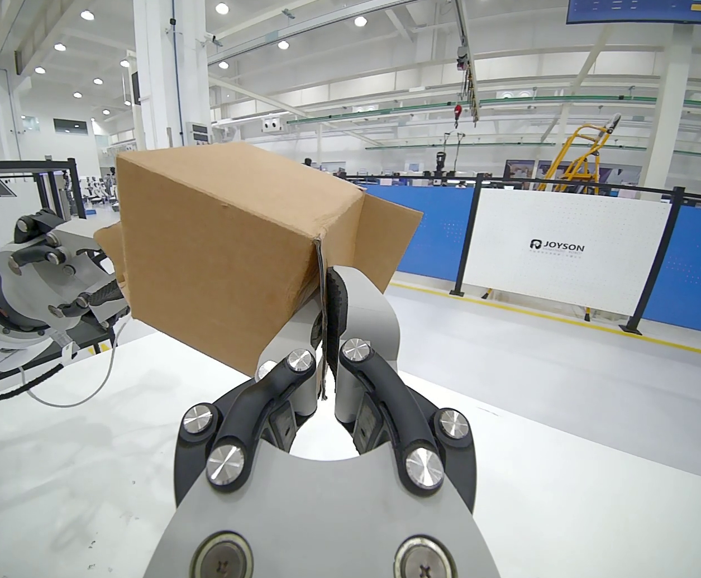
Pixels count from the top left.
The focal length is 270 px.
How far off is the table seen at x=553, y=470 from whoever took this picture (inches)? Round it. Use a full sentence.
The range from the camera to the table seen at x=553, y=470 is 13 inches.
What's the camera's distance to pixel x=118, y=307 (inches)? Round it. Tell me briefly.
Along the camera's viewing axis, pixel x=118, y=307 is 8 inches out.
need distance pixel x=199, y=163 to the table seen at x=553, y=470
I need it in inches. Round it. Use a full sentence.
The actual distance between pixel x=199, y=163 and the table seen at x=553, y=470 is close to 19 inches.
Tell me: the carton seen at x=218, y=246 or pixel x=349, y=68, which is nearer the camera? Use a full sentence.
Between pixel x=349, y=68 and the carton seen at x=218, y=246, the nearer to the camera turns out to be the carton seen at x=218, y=246.
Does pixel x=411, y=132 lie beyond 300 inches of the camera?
Nope.
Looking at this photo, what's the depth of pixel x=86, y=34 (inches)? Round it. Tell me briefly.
The distance between the lens and pixel x=86, y=34 is 134 inches.
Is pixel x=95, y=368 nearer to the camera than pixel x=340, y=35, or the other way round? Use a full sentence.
Between pixel x=340, y=35 and pixel x=95, y=368, the one more in the foreground is pixel x=95, y=368.
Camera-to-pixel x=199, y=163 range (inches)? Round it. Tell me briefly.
The range from the camera to pixel x=199, y=163 is 5 inches.
